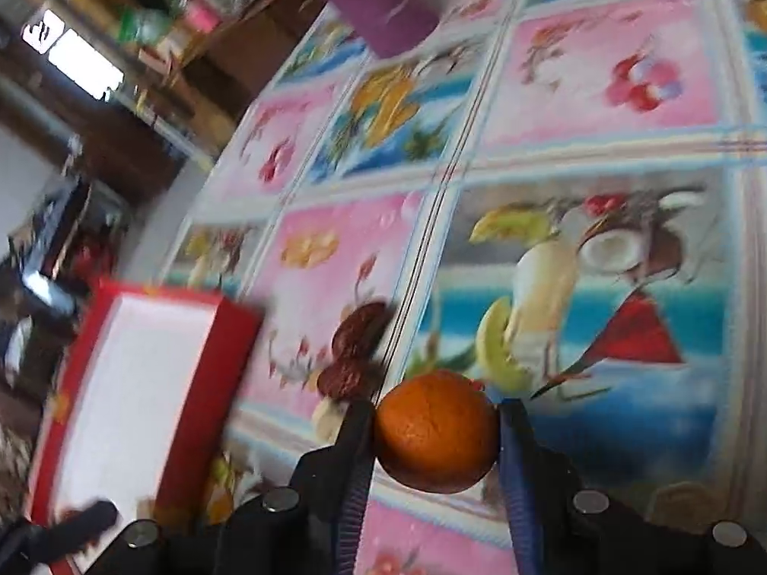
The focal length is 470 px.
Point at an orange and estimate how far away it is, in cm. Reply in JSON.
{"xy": [435, 424], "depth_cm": 10.7}
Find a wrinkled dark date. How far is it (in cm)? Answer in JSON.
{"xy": [359, 331], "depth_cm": 20.5}
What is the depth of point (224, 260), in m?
0.341
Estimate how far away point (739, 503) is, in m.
0.105
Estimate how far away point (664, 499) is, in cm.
11.5
